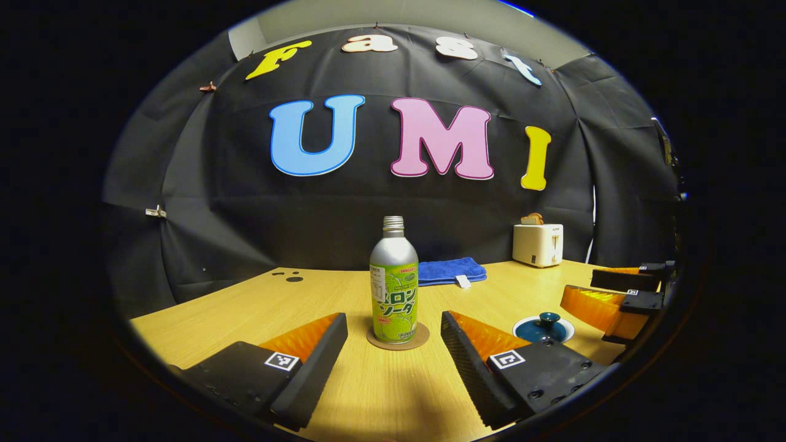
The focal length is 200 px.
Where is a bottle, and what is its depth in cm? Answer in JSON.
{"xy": [394, 256], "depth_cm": 19.0}
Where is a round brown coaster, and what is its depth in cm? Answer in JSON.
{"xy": [421, 332], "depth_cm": 22.0}
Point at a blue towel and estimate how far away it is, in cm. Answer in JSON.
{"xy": [438, 272], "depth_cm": 48.2}
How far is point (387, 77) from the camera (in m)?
0.424
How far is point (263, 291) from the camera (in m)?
0.340
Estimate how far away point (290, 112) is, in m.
0.412
